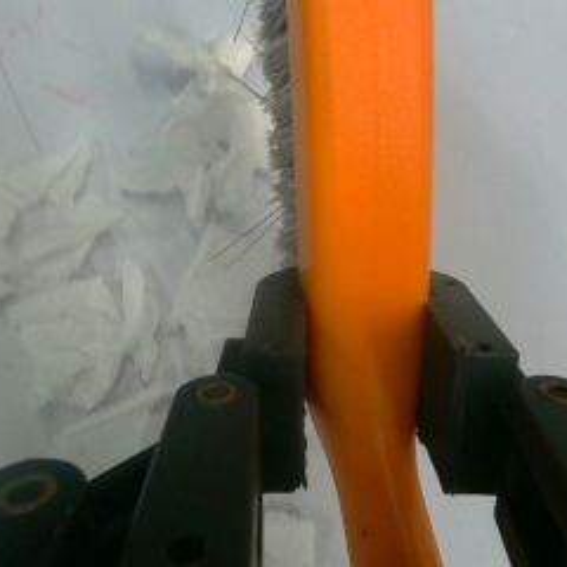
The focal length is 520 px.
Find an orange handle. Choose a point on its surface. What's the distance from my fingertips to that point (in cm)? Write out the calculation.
Where the fingertips would meet: pixel (351, 312), depth ≈ 11.2 cm
Orange handle: pixel (357, 41), depth ≈ 8.0 cm
Ahead = object depth - fingertip depth = 8.0 - 11.2 = -3.2 cm
Right of the fingertips ≈ -0.2 cm
Down from the fingertips ≈ -4.4 cm
Total distance = √(ahead² + right² + down²) = √((-3.2)² + (-0.2)² + (-4.4)²) = 5.4 cm
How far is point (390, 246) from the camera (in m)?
0.087
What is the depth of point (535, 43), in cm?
25.0
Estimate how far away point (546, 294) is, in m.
0.221
